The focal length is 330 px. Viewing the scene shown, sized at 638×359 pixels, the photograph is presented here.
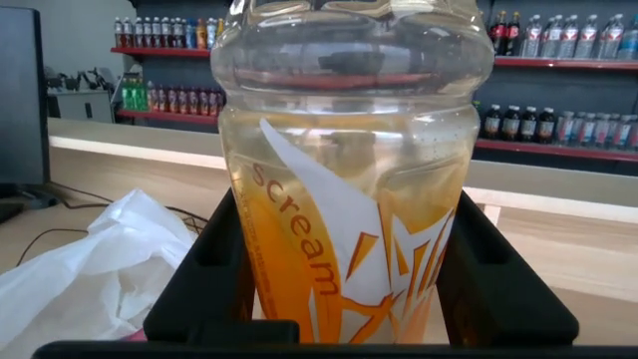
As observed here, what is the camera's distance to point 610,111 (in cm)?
174.4

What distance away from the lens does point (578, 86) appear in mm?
1738

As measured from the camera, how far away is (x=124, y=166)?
62.2cm

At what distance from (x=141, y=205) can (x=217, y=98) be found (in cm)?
184.4

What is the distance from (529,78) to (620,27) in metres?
0.393

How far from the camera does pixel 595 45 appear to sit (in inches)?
60.97

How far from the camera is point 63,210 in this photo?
656mm

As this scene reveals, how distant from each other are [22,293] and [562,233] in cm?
60.9

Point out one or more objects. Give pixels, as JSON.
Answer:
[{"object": "bottle", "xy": [348, 199]}]

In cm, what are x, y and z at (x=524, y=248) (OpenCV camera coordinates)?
(26.9, 8.8, 42.6)

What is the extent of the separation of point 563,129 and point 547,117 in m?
0.099

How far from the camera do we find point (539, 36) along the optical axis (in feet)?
5.244

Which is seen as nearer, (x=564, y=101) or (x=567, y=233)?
(x=567, y=233)

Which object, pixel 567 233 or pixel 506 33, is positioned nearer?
pixel 567 233

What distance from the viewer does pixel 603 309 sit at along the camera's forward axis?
0.402m

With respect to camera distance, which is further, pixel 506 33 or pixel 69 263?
pixel 506 33

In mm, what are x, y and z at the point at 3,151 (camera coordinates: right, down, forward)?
(-524, -51, 534)

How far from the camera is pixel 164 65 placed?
2.261 metres
